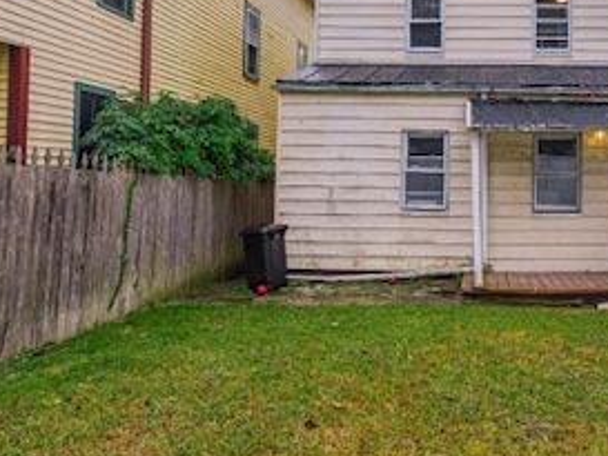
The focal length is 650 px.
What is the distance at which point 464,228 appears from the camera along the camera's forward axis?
33.5 feet

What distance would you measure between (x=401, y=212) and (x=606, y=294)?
11.4ft

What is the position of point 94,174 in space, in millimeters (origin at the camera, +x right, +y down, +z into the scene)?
(-2145, -616, 7790)

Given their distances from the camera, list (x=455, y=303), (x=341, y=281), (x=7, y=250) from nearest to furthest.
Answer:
(x=7, y=250) → (x=455, y=303) → (x=341, y=281)

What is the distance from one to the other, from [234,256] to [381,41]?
4523 mm

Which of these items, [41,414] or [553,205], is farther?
[553,205]

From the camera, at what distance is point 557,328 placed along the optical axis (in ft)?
22.6

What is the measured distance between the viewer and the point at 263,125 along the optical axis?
1772 centimetres

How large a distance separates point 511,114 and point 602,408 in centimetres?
565

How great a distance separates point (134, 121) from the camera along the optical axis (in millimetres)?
9457

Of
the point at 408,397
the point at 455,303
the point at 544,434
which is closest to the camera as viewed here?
the point at 544,434

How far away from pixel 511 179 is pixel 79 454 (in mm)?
7509

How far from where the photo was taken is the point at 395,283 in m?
10.3

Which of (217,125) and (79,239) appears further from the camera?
(217,125)

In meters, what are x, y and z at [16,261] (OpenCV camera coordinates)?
(-2.43, 0.25, 6.68)

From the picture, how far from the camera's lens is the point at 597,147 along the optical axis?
31.4 ft

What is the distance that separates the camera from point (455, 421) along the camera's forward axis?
4.33 metres

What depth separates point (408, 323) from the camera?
7390 mm

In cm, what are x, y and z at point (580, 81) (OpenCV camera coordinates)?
(445, -236, 978)

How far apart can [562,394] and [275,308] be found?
460 cm

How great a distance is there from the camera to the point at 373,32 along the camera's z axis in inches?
447

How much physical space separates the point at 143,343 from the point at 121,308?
1623mm

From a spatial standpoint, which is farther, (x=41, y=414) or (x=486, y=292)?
(x=486, y=292)
